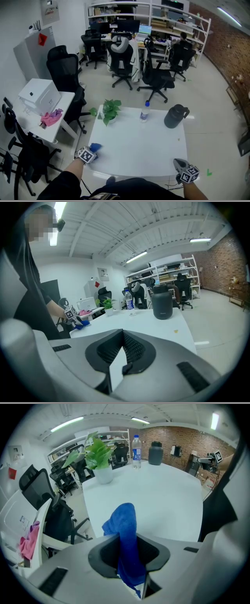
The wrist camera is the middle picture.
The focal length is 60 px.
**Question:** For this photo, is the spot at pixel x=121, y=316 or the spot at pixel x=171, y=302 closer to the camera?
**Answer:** the spot at pixel x=171, y=302

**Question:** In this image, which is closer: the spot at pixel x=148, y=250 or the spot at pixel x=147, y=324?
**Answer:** the spot at pixel x=147, y=324

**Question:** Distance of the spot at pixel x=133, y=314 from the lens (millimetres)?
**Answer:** 514 millimeters

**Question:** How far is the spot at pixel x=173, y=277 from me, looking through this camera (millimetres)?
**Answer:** 2208 millimeters

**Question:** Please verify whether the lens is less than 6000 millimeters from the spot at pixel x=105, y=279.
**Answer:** yes

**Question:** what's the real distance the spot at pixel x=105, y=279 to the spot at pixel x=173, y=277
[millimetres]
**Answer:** 3141 millimeters

